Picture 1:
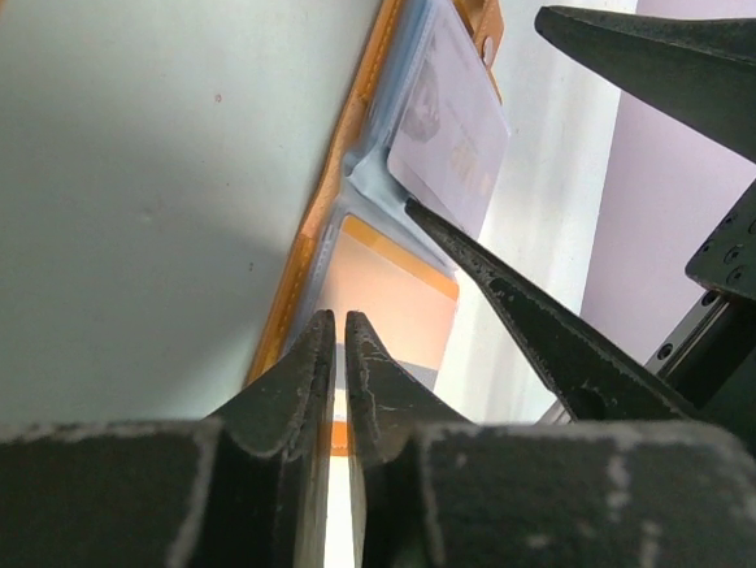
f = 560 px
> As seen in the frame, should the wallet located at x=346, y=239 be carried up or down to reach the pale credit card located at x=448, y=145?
up
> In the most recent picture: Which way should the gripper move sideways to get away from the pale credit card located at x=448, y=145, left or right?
left
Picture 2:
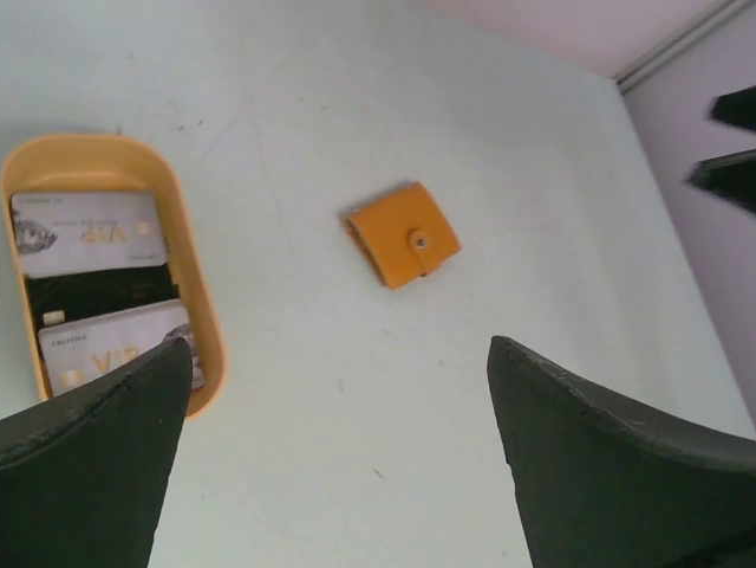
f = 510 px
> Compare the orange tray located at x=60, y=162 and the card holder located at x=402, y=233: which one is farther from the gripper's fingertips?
card holder
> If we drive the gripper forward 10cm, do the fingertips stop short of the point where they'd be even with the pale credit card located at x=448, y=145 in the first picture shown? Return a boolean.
false
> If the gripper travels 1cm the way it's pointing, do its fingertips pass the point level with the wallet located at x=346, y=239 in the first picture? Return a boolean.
false
